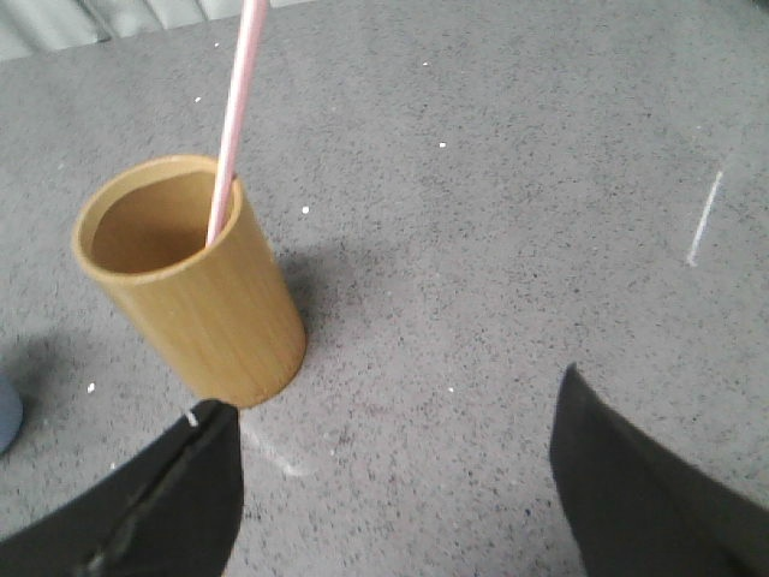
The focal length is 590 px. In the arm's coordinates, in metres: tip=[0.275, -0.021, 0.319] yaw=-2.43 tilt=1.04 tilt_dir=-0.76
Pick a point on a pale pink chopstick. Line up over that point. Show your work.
Pale pink chopstick: pixel (238, 84)
Going straight down, the gripper lands: below the picture
Offset right in the picture ~ -0.061 m
Offset up in the picture ~ 0.159 m
Picture right, in the arm's axes = (cos(yaw), sin(yaw)) = (cos(-2.43), sin(-2.43)) = (-0.757, -0.653)
Picture up, in the arm's axes = (-sin(yaw), cos(yaw)) = (0.653, -0.757)
Move = offset right * picture right + offset up * picture up = -0.061 * (-0.757, -0.653) + 0.159 * (0.653, -0.757) = (0.150, -0.081) m
Goal = tip + move = (0.275, -0.021) + (0.150, -0.081) = (0.425, -0.102) m
Length of the move = sqrt(0.150**2 + (-0.081)**2) = 0.170 m
Lined up already (within 0.02 m)? 0.170 >= 0.02, so no
